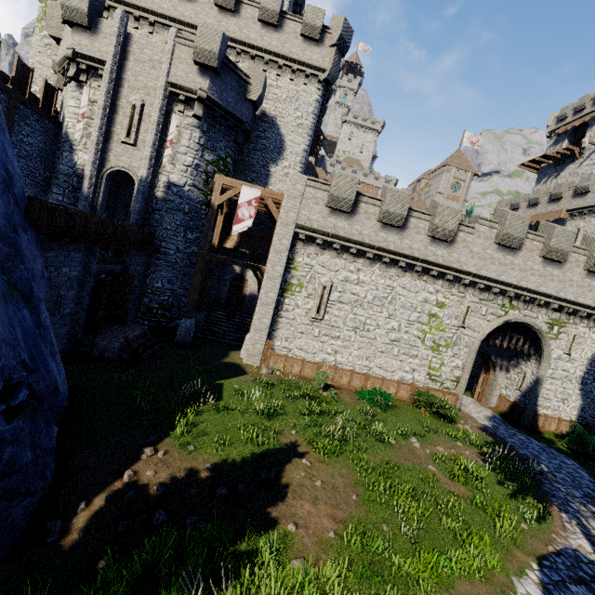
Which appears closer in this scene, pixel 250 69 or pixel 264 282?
pixel 264 282

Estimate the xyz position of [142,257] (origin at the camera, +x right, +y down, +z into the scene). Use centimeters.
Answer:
(-890, -233, 1711)

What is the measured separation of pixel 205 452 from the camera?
28.4 feet

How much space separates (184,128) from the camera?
57.6 ft

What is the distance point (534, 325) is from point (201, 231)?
21.7 metres

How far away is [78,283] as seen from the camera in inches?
469

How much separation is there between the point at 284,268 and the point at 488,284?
1201 centimetres

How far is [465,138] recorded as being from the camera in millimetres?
60062

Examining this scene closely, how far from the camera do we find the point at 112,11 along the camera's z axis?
20109mm

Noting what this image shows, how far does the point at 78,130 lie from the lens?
16859 millimetres

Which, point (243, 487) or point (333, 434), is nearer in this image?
point (243, 487)

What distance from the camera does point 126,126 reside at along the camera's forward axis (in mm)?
17125

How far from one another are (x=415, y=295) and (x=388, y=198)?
5865mm

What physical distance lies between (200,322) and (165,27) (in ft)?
66.9

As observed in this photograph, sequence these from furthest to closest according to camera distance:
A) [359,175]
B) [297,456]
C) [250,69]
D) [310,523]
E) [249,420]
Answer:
[359,175] → [250,69] → [249,420] → [297,456] → [310,523]

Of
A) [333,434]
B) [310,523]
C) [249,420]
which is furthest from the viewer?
[333,434]

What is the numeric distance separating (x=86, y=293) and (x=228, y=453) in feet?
29.4

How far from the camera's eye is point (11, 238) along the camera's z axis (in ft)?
24.6

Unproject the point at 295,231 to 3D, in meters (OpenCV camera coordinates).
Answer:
(-0.13, -3.64, 16.30)

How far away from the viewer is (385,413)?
15.4 metres

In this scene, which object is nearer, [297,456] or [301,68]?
[297,456]

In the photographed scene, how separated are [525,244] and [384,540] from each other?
1755 centimetres

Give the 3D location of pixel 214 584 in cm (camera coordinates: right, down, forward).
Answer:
(-153, 527, 546)
